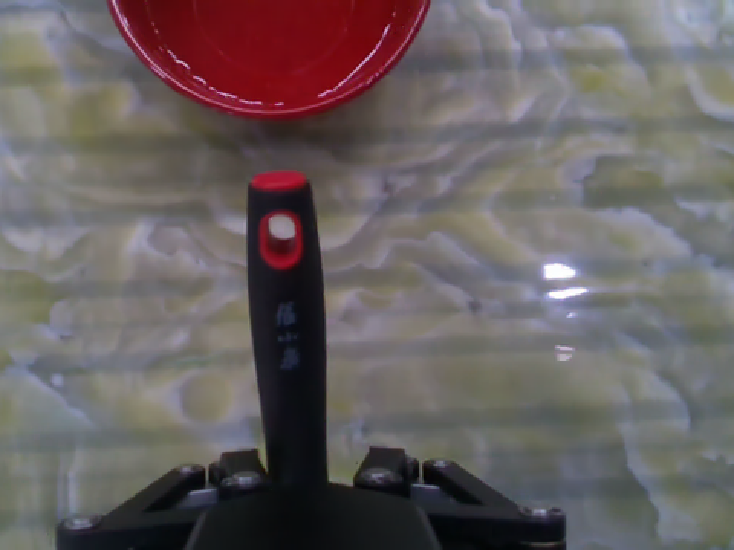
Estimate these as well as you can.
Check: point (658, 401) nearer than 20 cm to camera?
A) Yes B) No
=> B
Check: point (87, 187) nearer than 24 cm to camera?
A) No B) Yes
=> A
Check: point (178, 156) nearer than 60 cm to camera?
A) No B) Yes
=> B
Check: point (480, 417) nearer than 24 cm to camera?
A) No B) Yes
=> A
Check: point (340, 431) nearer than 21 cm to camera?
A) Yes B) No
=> B
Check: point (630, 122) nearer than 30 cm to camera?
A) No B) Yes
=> A
